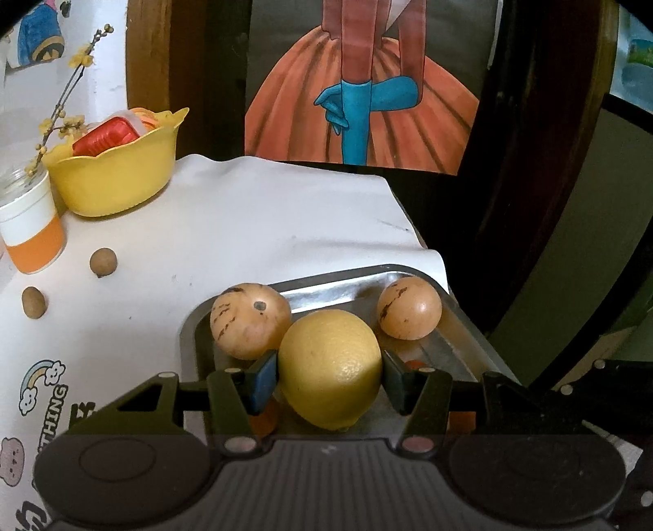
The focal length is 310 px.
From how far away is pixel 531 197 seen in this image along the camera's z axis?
0.655m

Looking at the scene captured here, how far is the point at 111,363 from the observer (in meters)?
0.170

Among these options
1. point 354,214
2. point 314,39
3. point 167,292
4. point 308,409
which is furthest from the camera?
point 314,39

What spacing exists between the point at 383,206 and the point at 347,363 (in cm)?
29.7

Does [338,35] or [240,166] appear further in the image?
[338,35]

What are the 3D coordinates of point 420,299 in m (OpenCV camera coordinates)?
(0.062, 0.011, 0.201)

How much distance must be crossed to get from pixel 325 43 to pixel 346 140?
252 mm

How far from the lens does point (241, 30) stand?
1.496 feet

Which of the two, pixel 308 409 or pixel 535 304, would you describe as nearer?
pixel 308 409

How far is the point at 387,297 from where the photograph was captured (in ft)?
0.683

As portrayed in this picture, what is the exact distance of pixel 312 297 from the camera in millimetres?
233

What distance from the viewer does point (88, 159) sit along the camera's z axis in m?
0.212

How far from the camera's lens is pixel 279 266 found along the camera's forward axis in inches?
10.63

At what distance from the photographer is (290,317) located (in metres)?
0.191

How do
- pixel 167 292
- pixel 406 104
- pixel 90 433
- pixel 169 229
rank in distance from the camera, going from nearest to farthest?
pixel 90 433
pixel 167 292
pixel 169 229
pixel 406 104

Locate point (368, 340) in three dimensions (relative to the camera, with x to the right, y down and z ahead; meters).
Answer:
(0.019, 0.027, 0.140)

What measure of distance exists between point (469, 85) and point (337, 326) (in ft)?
2.632

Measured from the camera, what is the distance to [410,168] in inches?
30.10

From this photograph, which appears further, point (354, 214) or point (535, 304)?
point (535, 304)

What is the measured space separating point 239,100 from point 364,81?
0.290 metres

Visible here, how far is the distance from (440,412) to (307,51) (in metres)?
0.707

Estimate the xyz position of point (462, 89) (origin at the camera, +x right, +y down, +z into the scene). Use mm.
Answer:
(348, -506, 616)

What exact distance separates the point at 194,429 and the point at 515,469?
155 mm
